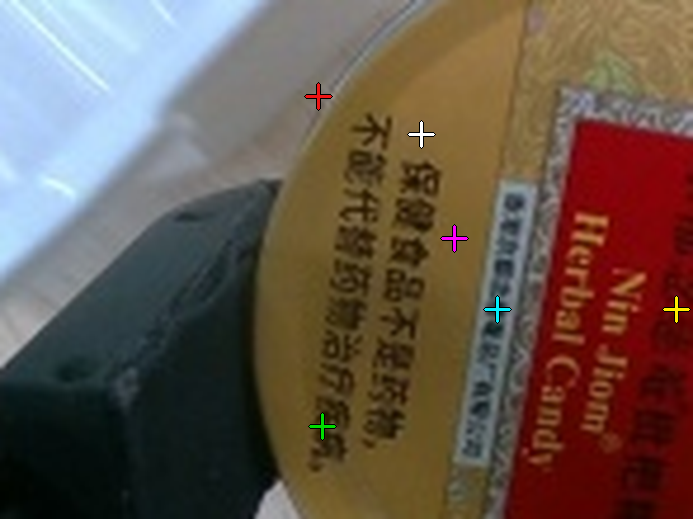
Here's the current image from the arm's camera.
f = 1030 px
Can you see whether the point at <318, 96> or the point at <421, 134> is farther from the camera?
The point at <318, 96> lies farther out.
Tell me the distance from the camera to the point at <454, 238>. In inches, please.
Depth: 3.1 inches.
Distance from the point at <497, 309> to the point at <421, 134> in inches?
It comes to 0.6 inches.
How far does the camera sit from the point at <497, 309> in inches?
3.1 inches, roughly.
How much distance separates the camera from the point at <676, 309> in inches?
Around 3.0 inches.
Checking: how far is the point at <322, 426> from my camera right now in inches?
Around 3.4 inches.
